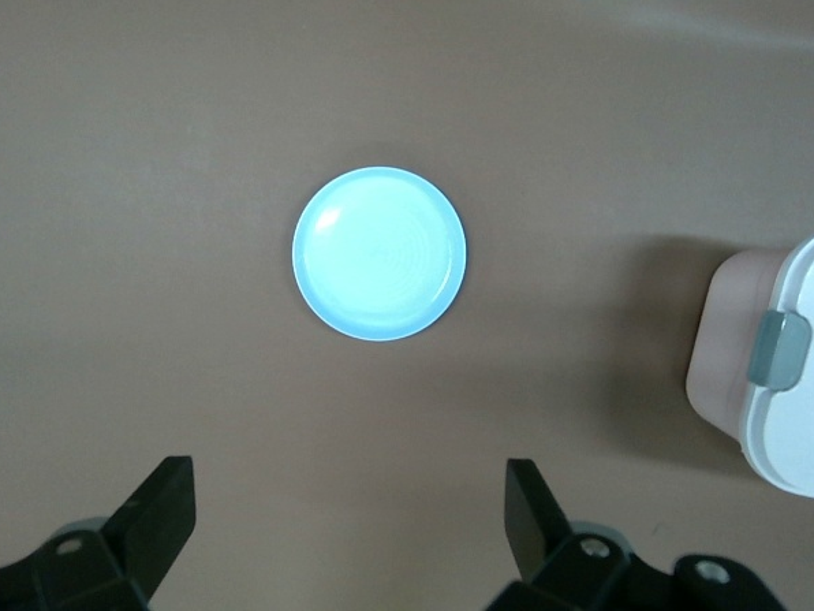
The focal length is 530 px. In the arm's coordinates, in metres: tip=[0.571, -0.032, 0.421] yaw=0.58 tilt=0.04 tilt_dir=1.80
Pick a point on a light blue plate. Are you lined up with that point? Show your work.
Light blue plate: pixel (380, 242)
Where the gripper would land: (368, 327)
Error right in the image ~ 0.015 m
Error up in the image ~ 0.092 m
Image right, in the arm's axes = (cos(yaw), sin(yaw)) = (cos(0.58), sin(0.58)) = (0.836, 0.548)
Image up, in the arm's axes = (-sin(yaw), cos(yaw)) = (-0.548, 0.836)
Move = error right * image right + error up * image up = 0.015 * (0.836, 0.548) + 0.092 * (-0.548, 0.836) = (-0.038, 0.085) m
Goal = tip + move = (0.571, -0.032) + (-0.038, 0.085) = (0.533, 0.053) m
Distance to move = sqrt((-0.038)**2 + 0.085**2) = 0.093 m
Lined up (within 0.02 m)? 0.093 >= 0.02, so no
